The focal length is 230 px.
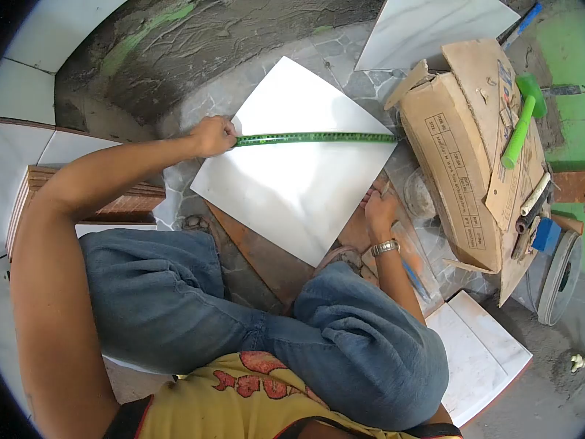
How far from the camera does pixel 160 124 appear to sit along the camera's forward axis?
1.578 ft

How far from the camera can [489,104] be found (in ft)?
0.830

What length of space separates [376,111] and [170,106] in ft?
1.762

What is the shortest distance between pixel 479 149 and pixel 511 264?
0.946 feet

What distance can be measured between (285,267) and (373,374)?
42.7 cm

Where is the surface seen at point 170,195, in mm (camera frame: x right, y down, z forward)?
(-321, -61, 527)

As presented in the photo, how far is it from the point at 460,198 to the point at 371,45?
386mm

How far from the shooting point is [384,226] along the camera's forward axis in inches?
16.75

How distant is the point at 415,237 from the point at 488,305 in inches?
25.45

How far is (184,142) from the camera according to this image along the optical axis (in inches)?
12.38

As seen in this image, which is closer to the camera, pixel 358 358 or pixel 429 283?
pixel 358 358

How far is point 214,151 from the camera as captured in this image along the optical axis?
37.2cm

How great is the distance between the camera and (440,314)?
0.592 m

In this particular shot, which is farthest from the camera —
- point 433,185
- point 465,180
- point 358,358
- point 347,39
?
point 347,39

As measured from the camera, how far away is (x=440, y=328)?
0.555 m

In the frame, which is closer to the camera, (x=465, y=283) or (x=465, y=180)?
(x=465, y=180)

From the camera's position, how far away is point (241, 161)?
19.88 inches

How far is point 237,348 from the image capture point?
35.7 centimetres

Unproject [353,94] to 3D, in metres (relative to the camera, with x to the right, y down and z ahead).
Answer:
(0.150, -0.321, 0.498)

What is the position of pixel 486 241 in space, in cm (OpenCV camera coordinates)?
(38.1, 4.4, 32.1)

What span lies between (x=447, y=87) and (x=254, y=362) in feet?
1.683

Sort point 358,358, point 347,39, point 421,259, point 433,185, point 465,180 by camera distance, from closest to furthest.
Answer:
1. point 358,358
2. point 465,180
3. point 433,185
4. point 347,39
5. point 421,259

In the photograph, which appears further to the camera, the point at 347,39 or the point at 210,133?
the point at 347,39
